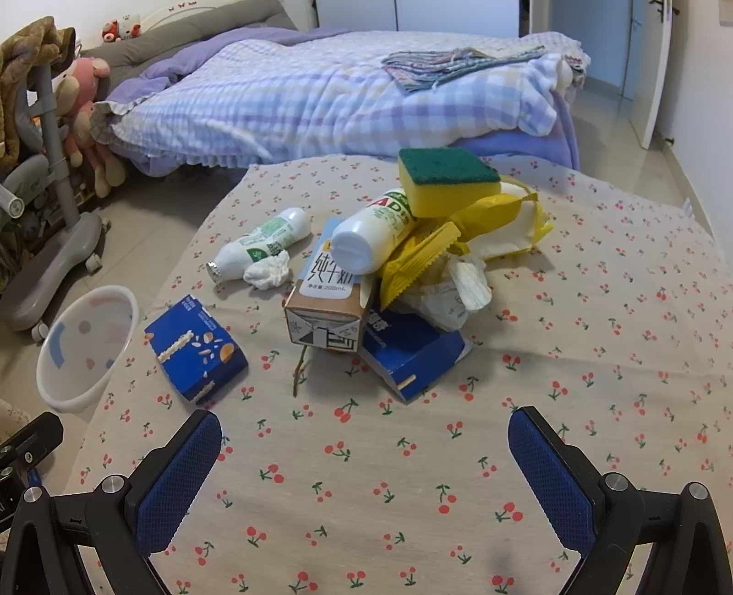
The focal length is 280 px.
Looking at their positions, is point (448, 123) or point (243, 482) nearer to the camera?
point (243, 482)

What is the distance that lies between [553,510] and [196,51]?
1.663 m

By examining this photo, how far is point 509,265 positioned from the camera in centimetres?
28.5

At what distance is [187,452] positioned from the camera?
78 millimetres

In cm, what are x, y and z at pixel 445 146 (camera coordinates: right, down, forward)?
(10.9, -22.0, 40.2)

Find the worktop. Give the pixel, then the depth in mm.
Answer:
(412, 504), 164 mm

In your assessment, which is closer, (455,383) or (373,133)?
(455,383)

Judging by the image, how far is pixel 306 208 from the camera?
374mm

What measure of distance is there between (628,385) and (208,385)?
328 millimetres

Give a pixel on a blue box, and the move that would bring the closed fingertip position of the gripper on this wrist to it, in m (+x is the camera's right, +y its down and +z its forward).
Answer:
(195, 350), offset (-0.132, -0.002, 0.092)

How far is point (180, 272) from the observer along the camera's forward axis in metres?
0.333

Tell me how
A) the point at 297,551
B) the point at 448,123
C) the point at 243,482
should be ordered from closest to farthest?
the point at 297,551
the point at 243,482
the point at 448,123

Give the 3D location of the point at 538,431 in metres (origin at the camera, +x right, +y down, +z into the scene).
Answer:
(0.054, 0.040, 0.086)

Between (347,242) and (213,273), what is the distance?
0.520 feet

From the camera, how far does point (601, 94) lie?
1924 mm

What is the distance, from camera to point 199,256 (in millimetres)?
347

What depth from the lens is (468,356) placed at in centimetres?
22.7

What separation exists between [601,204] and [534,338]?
10.50 inches

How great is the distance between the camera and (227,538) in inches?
5.93
